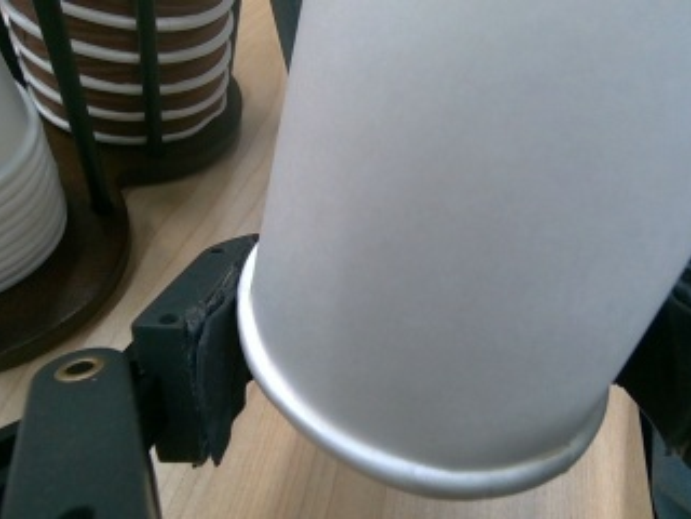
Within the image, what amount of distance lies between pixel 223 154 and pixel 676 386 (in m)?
0.221

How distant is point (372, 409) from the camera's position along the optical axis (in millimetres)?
65

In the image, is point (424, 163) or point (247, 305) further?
point (247, 305)

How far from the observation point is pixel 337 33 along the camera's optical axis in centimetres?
5.2

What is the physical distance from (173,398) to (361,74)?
53mm

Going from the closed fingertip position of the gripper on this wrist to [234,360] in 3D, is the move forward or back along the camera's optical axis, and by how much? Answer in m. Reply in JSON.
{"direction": "back", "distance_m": 0.030}

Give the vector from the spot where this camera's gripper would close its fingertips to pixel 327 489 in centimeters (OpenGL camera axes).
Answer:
(-2.4, -7.4, -5.3)

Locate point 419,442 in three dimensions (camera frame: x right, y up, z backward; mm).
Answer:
(11, -26, -65)

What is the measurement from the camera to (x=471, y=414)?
0.203 ft

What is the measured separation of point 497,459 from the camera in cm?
6.6

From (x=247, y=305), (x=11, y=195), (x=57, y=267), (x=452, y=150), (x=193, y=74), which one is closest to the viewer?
(x=452, y=150)

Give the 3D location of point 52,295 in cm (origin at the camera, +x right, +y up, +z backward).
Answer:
(-10.2, -1.3, -17.0)

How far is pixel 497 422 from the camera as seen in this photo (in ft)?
0.205

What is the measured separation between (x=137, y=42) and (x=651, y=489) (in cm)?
27.6

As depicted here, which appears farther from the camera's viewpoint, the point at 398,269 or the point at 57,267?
the point at 57,267

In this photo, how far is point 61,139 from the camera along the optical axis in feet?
0.682

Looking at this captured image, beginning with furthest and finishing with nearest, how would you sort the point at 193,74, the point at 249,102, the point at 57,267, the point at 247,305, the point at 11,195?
the point at 249,102 > the point at 193,74 > the point at 57,267 > the point at 11,195 > the point at 247,305

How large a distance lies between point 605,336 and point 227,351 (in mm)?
57

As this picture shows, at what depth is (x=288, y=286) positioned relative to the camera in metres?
0.068

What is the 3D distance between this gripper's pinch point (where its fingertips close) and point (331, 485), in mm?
94

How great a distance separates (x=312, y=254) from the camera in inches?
2.49

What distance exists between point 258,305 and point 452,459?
38 mm

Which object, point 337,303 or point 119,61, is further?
point 119,61

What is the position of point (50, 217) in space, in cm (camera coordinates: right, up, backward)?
(-10.3, 1.5, -17.0)

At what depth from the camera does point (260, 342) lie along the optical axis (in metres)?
0.076

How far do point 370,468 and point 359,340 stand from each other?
0.066 feet

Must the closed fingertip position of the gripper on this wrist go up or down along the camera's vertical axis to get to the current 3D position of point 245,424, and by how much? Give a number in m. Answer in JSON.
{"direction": "down", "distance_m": 0.053}
